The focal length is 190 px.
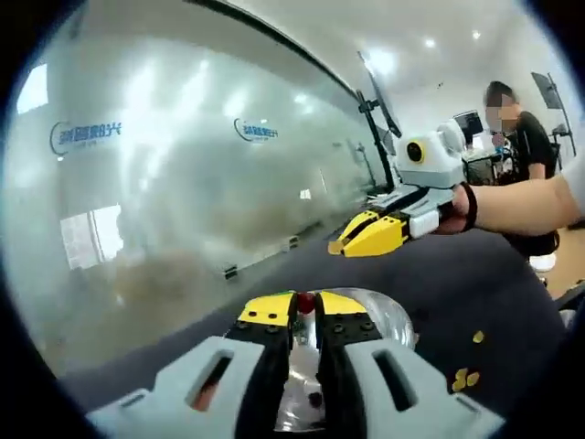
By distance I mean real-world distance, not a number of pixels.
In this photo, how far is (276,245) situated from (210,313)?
37.3cm

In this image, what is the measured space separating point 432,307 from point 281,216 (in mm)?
652

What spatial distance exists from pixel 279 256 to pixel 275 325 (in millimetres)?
697

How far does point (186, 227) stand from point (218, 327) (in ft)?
0.889

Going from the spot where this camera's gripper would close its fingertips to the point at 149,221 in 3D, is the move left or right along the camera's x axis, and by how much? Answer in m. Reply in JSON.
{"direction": "left", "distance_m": 0.359}

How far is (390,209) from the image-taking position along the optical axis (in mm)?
200

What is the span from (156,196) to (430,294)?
631 mm

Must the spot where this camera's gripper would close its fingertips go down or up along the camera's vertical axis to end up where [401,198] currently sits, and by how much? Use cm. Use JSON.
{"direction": "up", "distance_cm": 6.6}

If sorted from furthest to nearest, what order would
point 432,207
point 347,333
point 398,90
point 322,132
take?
point 398,90
point 322,132
point 432,207
point 347,333

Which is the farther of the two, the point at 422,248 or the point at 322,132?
the point at 322,132

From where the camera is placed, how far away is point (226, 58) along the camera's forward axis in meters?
0.631

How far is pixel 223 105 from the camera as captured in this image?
606 millimetres

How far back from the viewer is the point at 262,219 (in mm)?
709

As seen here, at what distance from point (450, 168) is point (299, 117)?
3.424 feet

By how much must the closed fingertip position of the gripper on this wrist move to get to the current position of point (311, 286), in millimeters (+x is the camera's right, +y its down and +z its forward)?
(35, 140, 347)

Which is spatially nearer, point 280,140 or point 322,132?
point 280,140

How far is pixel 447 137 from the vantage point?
15.7 cm

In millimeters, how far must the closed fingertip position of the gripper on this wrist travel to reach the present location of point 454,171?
200

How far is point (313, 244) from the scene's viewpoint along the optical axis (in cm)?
91.3

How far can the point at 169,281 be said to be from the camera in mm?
380

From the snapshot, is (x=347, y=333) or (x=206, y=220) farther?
(x=206, y=220)

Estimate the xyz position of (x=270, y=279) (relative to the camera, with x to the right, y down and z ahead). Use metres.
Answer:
(-0.094, 0.221, 0.610)

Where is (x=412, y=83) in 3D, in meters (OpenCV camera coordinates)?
(2.123, -2.399, 2.520)

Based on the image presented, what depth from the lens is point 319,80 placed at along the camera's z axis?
1457 mm

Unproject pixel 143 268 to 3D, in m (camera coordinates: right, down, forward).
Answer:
(-0.363, 0.131, 0.331)

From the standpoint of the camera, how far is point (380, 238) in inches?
6.07

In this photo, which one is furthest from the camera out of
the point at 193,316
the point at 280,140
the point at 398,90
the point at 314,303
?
the point at 398,90
